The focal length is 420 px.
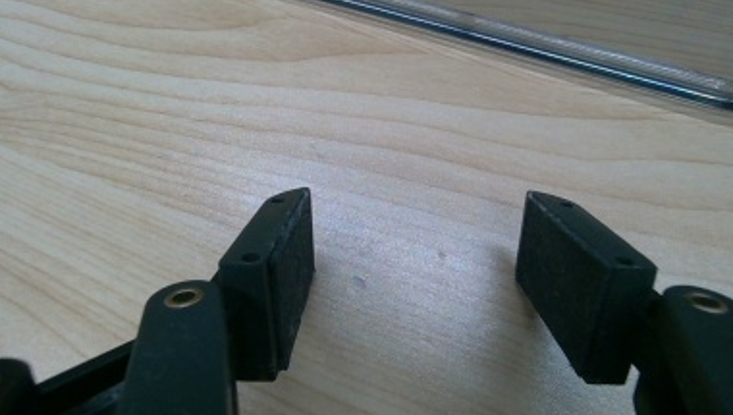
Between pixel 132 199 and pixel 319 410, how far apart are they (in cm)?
7.8

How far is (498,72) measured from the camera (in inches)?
5.55

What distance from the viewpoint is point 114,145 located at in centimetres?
13.0

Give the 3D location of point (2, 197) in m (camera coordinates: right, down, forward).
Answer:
(-0.102, -0.003, 0.122)

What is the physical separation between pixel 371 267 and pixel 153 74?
10.2 centimetres

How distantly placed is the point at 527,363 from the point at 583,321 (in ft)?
0.103

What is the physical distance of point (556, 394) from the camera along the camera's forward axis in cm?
9.1

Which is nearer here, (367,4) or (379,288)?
(379,288)

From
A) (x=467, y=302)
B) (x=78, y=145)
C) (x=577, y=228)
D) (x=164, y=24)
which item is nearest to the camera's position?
(x=577, y=228)

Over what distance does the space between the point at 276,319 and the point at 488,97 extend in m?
0.102

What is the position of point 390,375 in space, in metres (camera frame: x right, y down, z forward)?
(0.006, 0.038, 0.095)

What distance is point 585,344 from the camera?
0.068m

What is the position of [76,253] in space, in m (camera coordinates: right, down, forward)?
(-0.076, 0.012, 0.112)

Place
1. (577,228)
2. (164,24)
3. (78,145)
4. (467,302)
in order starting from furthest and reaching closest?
(164,24) → (78,145) → (467,302) → (577,228)

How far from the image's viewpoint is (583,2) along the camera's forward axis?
0.157 metres

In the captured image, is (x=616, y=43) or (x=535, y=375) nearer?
(x=535, y=375)

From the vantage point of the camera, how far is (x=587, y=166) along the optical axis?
0.398ft

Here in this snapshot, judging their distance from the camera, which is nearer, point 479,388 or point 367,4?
point 479,388

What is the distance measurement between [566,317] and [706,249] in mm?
65

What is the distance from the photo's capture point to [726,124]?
0.127m

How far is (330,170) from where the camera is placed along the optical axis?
0.404 feet

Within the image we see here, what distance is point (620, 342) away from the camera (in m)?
0.066

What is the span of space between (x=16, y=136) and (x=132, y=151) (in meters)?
0.038
